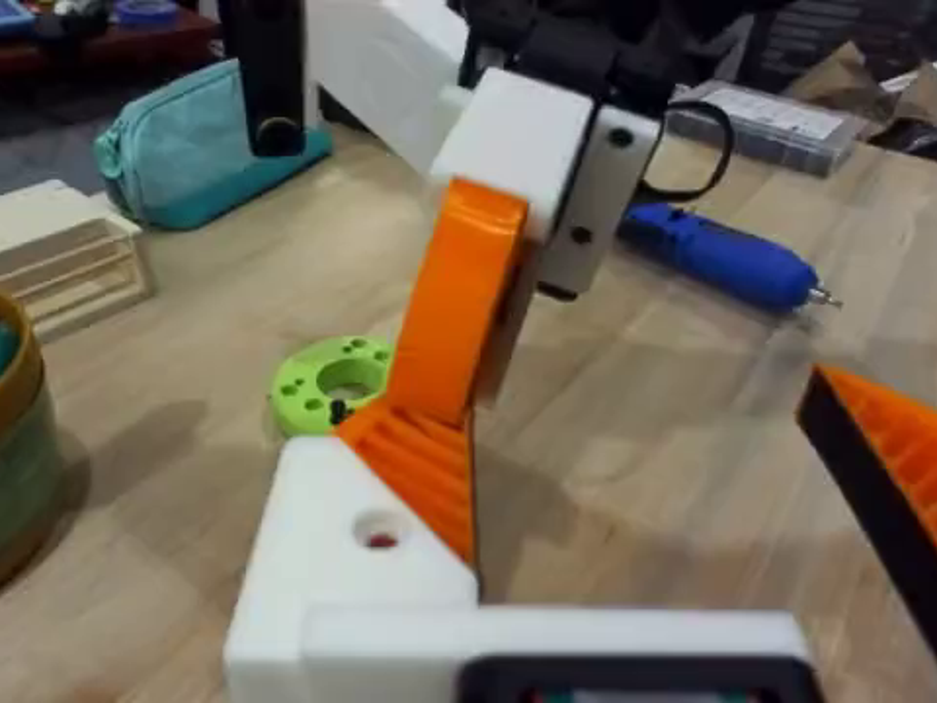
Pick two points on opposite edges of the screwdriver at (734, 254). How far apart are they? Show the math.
Actual size ≈ 4.5 cm
Edges: (721, 289), (743, 233)
Apparent size = sqrt((743 - 721)^2 + (289 - 233)^2) = 60 px
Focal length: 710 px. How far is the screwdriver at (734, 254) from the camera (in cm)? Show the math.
Distance = focal length * actual size / apparent size = 710 * 4.5 / 60 = 53.2 cm
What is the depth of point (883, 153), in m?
0.828
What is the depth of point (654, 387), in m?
0.459
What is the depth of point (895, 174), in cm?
77.5
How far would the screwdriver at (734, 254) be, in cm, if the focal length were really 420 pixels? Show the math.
Distance = focal length * actual size / apparent size = 420 * 4.5 / 60 = 31.5 cm
